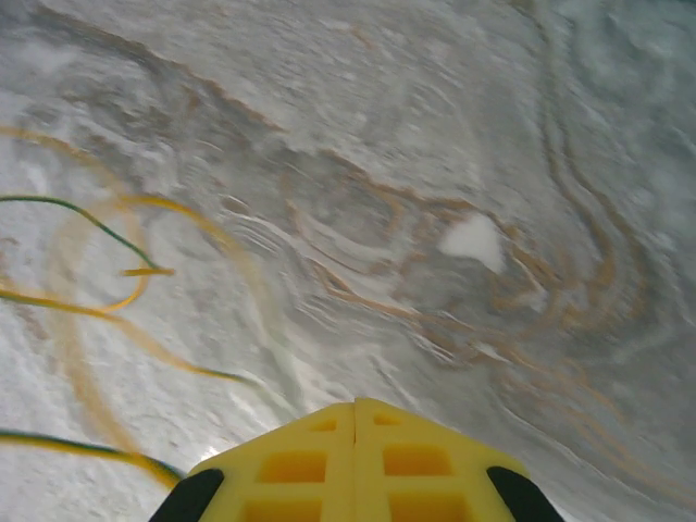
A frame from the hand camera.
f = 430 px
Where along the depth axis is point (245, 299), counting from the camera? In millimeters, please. 163 mm.
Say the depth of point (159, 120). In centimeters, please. 19 cm.
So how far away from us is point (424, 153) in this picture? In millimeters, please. 155 mm.
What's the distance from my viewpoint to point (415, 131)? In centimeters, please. 16 cm.
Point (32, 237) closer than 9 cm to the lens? No.
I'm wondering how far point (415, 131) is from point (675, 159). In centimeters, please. 8 cm.
